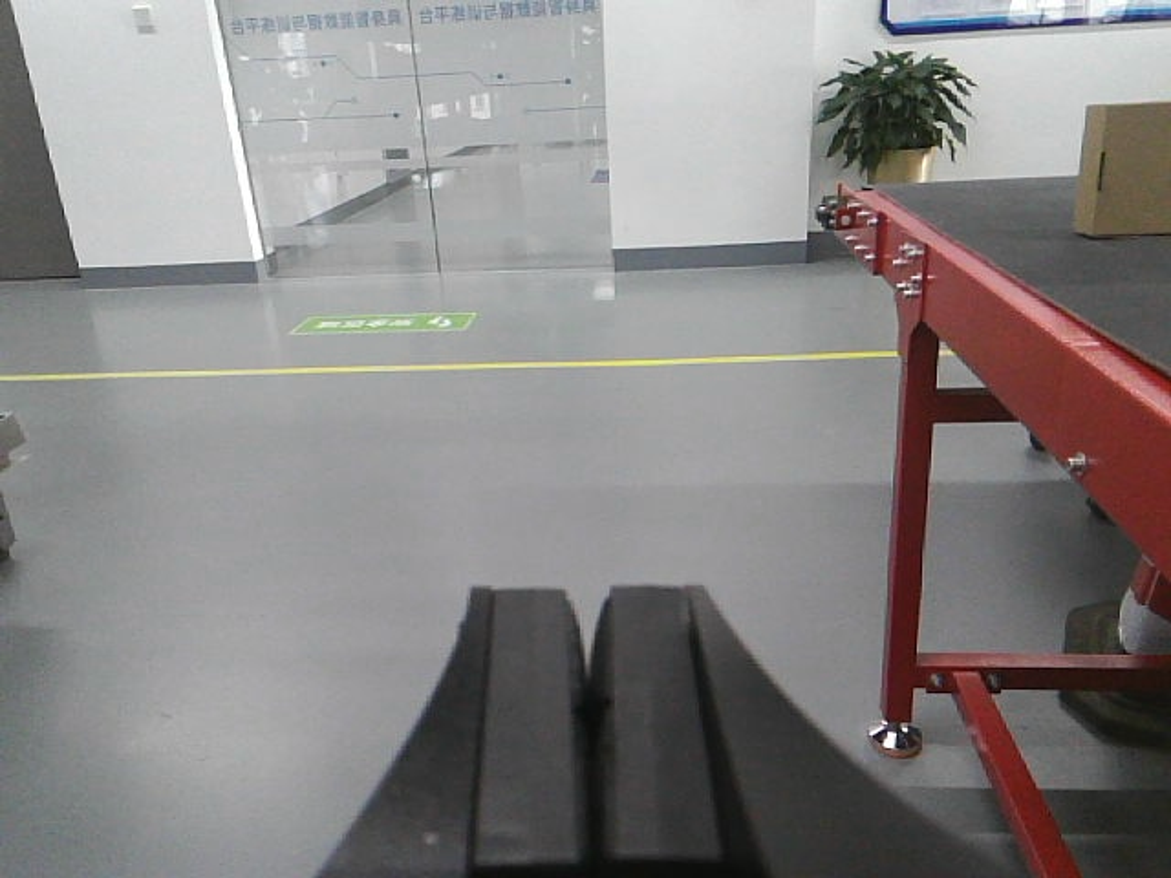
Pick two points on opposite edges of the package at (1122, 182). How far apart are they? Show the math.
Physical size ≈ 15.6 cm
Opposite edges: (1122, 105), (1122, 235)
Apparent size = 235 - 105 = 130 px
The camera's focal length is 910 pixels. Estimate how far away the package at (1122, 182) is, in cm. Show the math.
Depth = focal length * physical size / apparent size = 910 * 15.6 / 130 = 109.2 cm
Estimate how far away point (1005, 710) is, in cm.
144.6
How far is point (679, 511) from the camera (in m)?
2.060
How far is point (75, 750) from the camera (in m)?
1.447
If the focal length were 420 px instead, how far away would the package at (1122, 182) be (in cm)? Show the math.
Depth = focal length * physical size / apparent size = 420 * 15.6 / 130 = 50.4 cm
